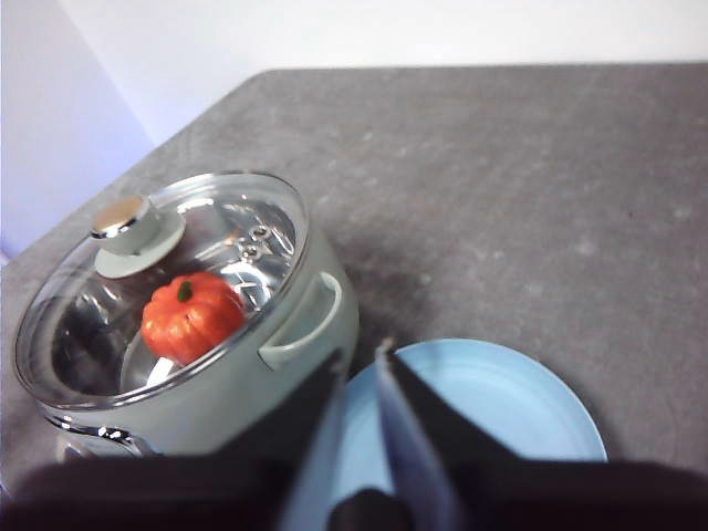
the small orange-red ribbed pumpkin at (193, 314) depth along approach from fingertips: 23.8 cm
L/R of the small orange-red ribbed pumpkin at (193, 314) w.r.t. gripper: Left
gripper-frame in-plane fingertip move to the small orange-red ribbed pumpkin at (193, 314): Left 13.3 cm, down 10.7 cm
